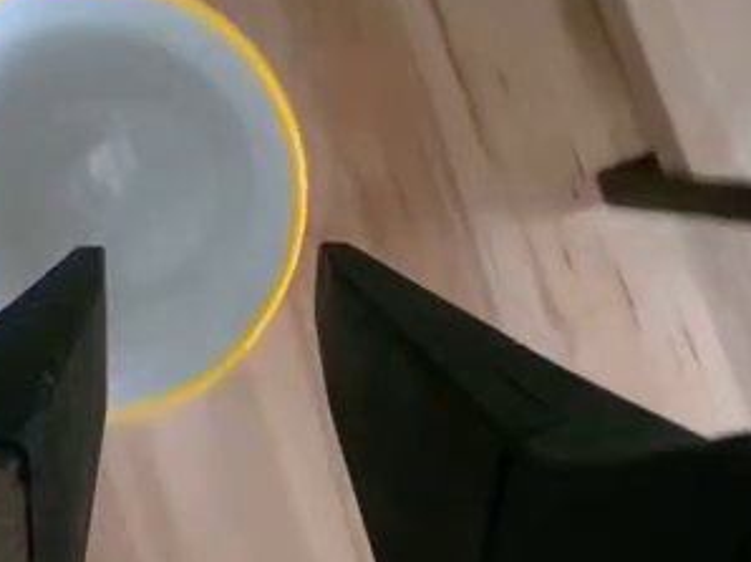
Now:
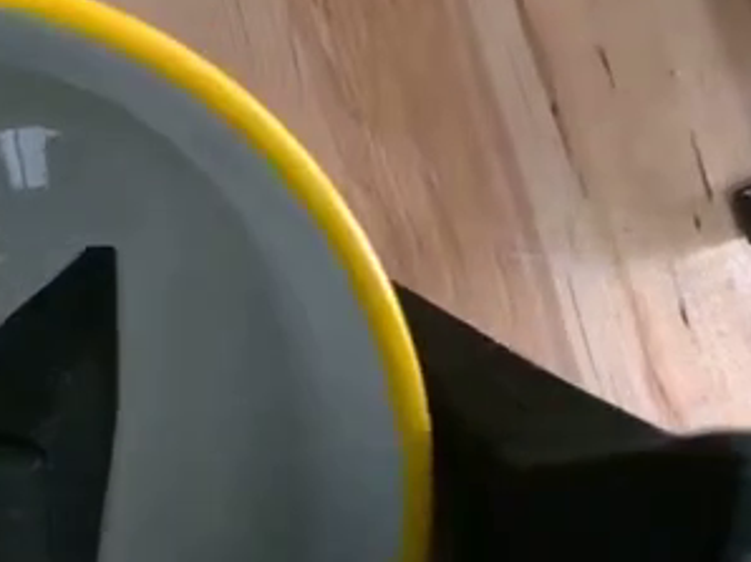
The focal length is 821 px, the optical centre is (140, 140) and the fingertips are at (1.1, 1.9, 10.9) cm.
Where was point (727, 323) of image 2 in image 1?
[598, 264]
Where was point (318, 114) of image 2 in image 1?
[312, 110]
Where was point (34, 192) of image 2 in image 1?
[126, 154]
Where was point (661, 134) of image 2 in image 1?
[545, 131]
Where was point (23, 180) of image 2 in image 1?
[120, 146]
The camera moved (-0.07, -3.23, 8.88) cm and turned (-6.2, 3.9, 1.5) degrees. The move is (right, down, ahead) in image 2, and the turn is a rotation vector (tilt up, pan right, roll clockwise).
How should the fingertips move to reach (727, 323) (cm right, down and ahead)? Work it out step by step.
Match in image 1: (598, 264)
Lens distortion: small
Corrected for the turn = (598, 264) rotated by (6.2, -3.9, -1.5) degrees = (525, 161)
Disparity in x = 525 − 727 = -202 px
Pixels from centre = 525 − 140 = 385 px
Depth = (focal length × move right − pixels from centre × move ahead) / disparity = (821 × (-0.07) − 385 × 8.88) / (-202) = (-57.47 − 3418.8) / (-202) = -3476.27 / (-202) = 17.2 cm
Right of the camera ≈ 12.5 cm
Down from the camera ≈ 3.9 cm
Offset = (right, down, depth) − fingertips = (12.5, 3.9, 17.2) − (1.1, 1.9, 10.9) = (11.4, 2.0, 6.3) cm
Would the fingertips close on that exact spot? no
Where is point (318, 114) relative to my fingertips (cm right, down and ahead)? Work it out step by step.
Match in image 1: (312, 110)
Lens distortion: small
Corrected for the turn = (312, 110) rotated by (6.2, -3.9, -1.5) degrees = (254, 17)
Disparity in y = 17 − 114 = -97 px
Pixels from centre = 17 − 140 = -123 px
Depth = (focal length × move down − pixels from centre × move ahead) / disparity = (821 × (-3.23) − (-123) × 8.88) / (-97) = (-2651.83 − (-1092.24)) / (-97) = -1559.59 / (-97) = 16.1 cm
Right of the camera = (x − centre x) × depth / focal length = (318 − 140) × 16.1 / 821 = 3.5 cm
Down from the camera = (y − centre y) × depth / focal length = (114 − 140) × 16.1 / 821 = -0.5 cm
Offset = (right, down, depth) − fingertips = (3.5, -0.5, 16.1) − (1.1, 1.9, 10.9) = (2.4, -2.4, 5.2) cm
Would the fingertips close on that exact spot? no
